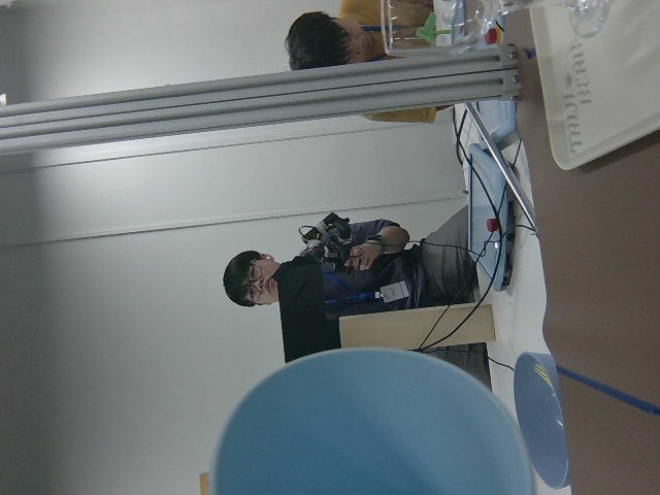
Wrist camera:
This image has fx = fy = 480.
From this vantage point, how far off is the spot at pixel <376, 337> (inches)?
Roughly 48.7 inches.
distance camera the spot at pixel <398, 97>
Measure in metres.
Roughly 0.638 metres.
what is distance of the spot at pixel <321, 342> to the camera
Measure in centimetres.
Roughly 123.8 centimetres.
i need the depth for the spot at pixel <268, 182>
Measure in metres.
Roughly 2.585 metres.
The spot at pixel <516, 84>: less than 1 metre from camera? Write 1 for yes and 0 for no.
1
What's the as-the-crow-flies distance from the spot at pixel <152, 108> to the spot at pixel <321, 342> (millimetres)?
Roughly 765 millimetres.
